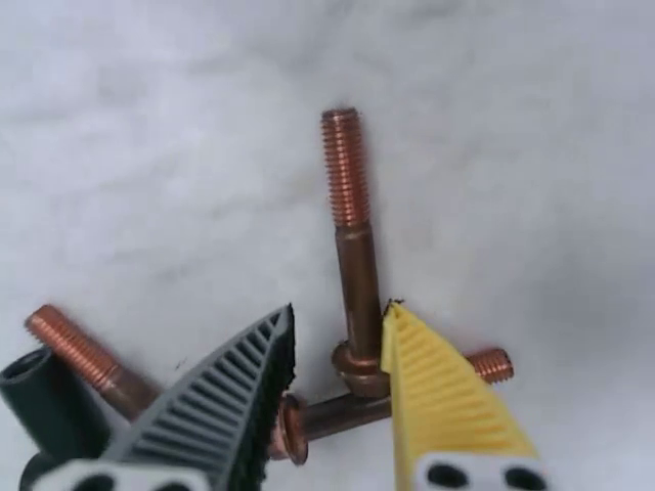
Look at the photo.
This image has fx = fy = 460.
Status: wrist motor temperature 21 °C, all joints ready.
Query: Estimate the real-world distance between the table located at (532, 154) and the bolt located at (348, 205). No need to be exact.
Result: 5 centimeters
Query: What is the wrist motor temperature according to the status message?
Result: 21 °C
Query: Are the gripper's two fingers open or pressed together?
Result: Open, with a gap between them
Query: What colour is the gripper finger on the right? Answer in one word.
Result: Yellow
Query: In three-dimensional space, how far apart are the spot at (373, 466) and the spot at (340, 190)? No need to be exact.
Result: 10 centimeters
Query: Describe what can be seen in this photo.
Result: Several copper-coloured bolts lie on a pale surface, with one pointing towards the top of the photo and another lying crosswise near its head. Two ridged, pointed gripper fingers reach in from the bottom, one on each side of the upper bolt's head. A dark tube-like object is at the lower left.
